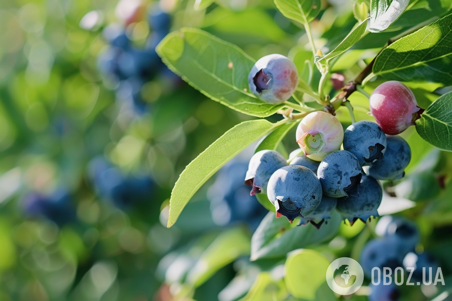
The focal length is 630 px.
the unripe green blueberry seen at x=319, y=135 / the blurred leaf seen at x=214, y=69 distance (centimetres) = 5
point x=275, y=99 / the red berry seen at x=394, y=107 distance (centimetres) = 3
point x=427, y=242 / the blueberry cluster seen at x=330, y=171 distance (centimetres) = 11
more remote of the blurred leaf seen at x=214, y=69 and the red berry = blurred leaf
